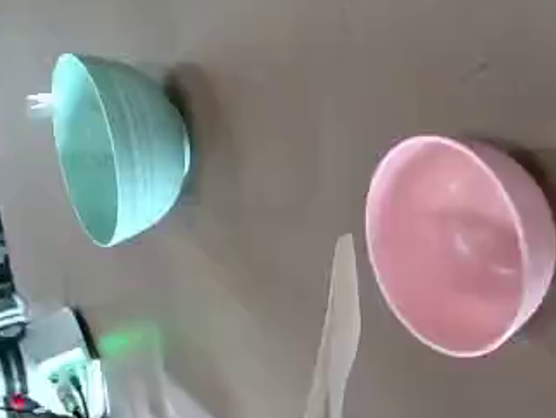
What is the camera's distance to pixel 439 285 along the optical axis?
15.31 inches

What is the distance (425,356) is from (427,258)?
0.10m

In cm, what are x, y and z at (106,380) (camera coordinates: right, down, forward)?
(-30.8, 31.3, 124.9)

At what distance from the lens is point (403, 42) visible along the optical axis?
0.42 m

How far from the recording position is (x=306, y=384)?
24.20 inches

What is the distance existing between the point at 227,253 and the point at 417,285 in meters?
0.34

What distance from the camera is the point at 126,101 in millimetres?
648

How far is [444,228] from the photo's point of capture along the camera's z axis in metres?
0.40

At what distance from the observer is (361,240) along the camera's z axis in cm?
49.7

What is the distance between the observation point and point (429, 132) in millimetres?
414

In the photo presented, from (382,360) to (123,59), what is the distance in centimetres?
52.1

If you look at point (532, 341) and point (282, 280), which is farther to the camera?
point (282, 280)

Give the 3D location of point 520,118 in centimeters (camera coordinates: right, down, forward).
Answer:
(13.1, -4.9, 35.1)

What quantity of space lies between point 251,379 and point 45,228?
0.81 meters

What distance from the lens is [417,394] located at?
475mm

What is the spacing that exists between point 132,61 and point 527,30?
0.57 metres

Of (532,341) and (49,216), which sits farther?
(49,216)

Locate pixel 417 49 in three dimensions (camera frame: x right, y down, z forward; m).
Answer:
(0.086, -0.099, 0.410)

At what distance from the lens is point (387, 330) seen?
0.49 m

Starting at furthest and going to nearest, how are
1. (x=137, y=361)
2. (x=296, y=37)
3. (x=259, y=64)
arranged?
(x=137, y=361), (x=259, y=64), (x=296, y=37)

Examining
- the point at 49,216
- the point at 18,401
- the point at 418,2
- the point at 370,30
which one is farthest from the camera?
the point at 49,216

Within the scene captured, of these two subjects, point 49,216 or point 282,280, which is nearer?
point 282,280

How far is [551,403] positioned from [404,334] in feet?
0.42
